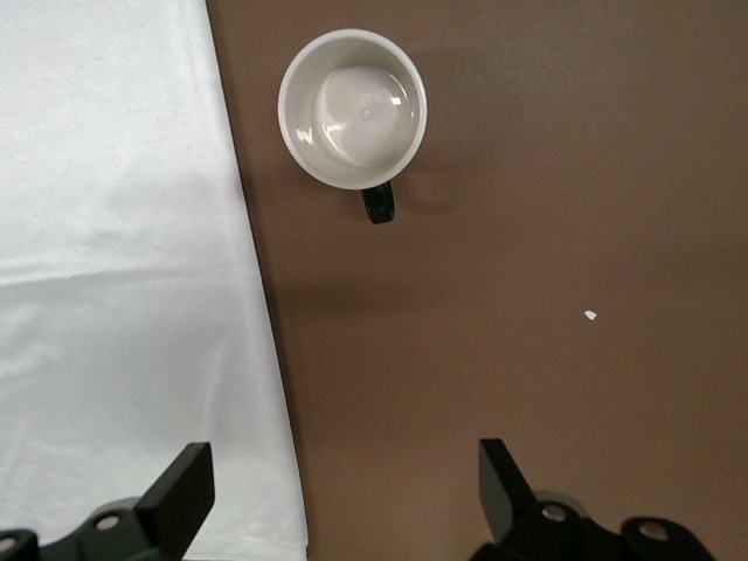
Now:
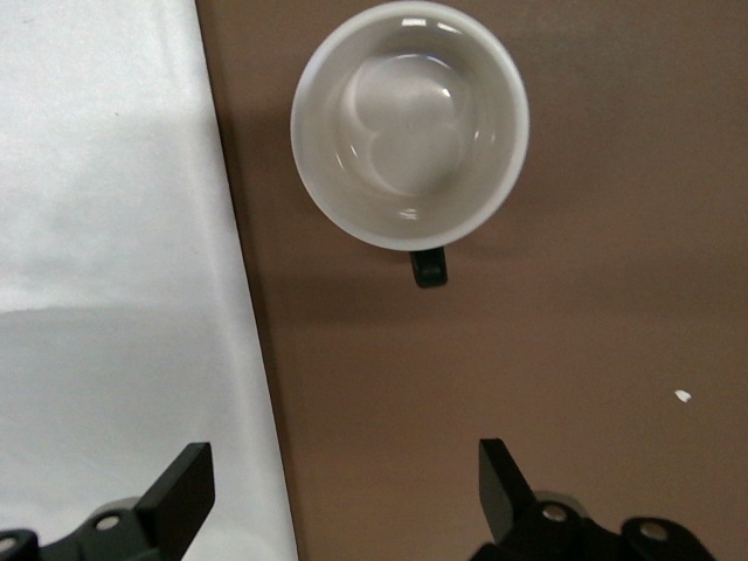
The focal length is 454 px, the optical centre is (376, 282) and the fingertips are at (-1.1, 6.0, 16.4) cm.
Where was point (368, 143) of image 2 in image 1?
[337, 131]
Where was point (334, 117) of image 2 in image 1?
[312, 113]
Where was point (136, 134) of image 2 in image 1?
[171, 133]
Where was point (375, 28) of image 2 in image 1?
[328, 48]
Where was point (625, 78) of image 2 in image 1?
[512, 75]
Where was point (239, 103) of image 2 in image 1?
[244, 107]
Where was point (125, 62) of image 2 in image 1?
[164, 82]
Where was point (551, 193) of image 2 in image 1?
[469, 159]
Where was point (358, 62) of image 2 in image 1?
[324, 74]
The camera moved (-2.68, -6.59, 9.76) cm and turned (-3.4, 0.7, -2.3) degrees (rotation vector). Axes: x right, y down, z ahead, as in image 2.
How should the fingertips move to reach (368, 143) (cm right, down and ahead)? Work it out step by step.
Same point in image 1: (337, 131)
Lens distortion: small
Without the rotation = (337, 131) rotated by (3.4, -0.7, 2.3) degrees = (337, 99)
Disparity in y = 99 − 143 = -44 px
Pixels from centre = 99 − 282 = -183 px
Depth = (focal length × move down − pixels from centre × move ahead) ÷ disparity = (454 × (-6.59) − (-183) × 9.76) ÷ (-44) = (-2991.86 − (-1786.08)) ÷ (-44) = -1205.78 ÷ (-44) = 27.4 cm
Right of the camera = (x − centre x) × depth ÷ focal length = (368 − 376) × 27.4 ÷ 454 = -0.5 cm
Down from the camera = (y − centre y) × depth ÷ focal length = (143 − 282) × 27.4 ÷ 454 = -8.4 cm
From the fingertips = (right, down, depth) − fingertips = (-0.5, -8.4, 27.4) − (-1.1, 6.0, 16.4) = (0.6, -14.4, 11.0) cm
Is that point where the fingertips would close? no
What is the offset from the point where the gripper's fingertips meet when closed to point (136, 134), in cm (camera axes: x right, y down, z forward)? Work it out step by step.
Same point in image 1: (171, 133)
Lens distortion: small
Without the rotation = (171, 133) rotated by (3.4, -0.7, 2.3) degrees = (166, 93)
Disparity in y = 93 − 134 = -41 px
Pixels from centre = 93 − 282 = -189 px
Depth = (focal length × move down − pixels from centre × move ahead) ÷ disparity = (454 × (-6.59) − (-189) × 9.76) ÷ (-41) = (-2991.86 − (-1844.64)) ÷ (-41) = -1147.22 ÷ (-41) = 28.0 cm
Right of the camera ≈ -15.0 cm
Down from the camera ≈ -9.2 cm
From the fingertips = (right, down, depth) − fingertips = (-15.0, -9.2, 28.0) − (-1.1, 6.0, 16.4) = (-13.9, -15.2, 11.6) cm
Is that point where the fingertips would close? no
